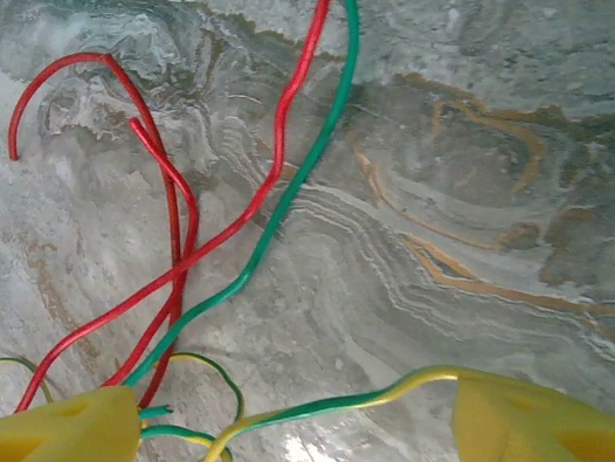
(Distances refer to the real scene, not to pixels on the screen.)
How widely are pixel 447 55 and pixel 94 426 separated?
0.378ft

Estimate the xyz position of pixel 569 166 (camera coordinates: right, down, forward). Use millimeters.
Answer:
(59, -15, 105)

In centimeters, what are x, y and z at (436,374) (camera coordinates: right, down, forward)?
(3.2, 3.6, 11.4)

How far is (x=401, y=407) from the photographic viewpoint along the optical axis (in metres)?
0.118

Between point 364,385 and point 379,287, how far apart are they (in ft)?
0.088

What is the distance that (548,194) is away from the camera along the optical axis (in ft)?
0.349

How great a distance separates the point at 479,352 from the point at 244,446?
7.6 cm

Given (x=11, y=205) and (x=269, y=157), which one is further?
(x=11, y=205)

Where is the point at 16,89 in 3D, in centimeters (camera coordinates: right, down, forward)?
(-13.6, -6.6, 20.6)

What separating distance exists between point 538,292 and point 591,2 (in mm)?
67

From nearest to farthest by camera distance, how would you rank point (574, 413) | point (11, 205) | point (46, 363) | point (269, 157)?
point (574, 413), point (269, 157), point (46, 363), point (11, 205)

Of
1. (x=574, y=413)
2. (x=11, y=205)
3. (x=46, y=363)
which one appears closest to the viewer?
(x=574, y=413)

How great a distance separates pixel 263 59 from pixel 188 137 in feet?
0.122

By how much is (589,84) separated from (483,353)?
0.217 feet

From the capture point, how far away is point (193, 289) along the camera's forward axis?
0.151 metres

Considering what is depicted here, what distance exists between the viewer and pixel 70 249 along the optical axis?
0.593 ft

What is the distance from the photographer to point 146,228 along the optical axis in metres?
0.163

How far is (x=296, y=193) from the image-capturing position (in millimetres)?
136

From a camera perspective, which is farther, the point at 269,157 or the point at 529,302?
the point at 269,157

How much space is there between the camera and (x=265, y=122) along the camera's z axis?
143 mm

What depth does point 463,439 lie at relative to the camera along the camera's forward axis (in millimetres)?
92

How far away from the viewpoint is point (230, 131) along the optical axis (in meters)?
0.148

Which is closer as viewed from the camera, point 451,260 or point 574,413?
point 574,413
